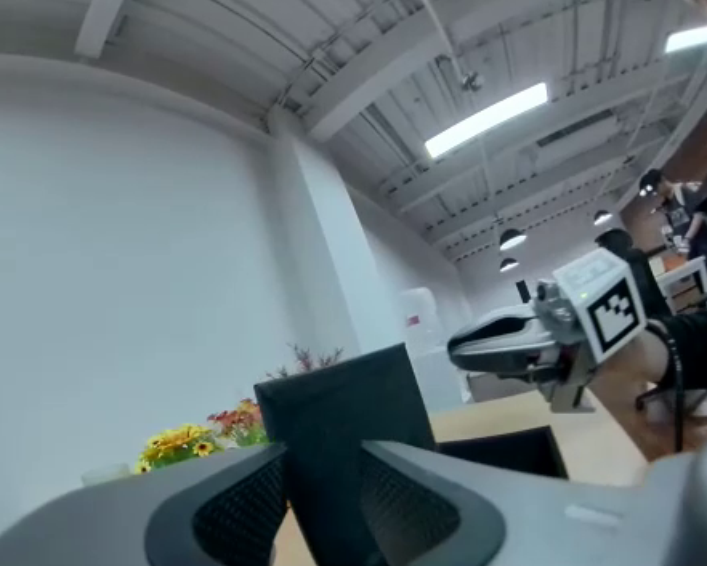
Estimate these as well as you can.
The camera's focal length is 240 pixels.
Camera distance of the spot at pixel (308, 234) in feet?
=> 4.5 feet
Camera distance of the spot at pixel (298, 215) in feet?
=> 4.7 feet
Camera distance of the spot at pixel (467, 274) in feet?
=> 17.0 feet
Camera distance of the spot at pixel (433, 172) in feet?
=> 10.4 feet
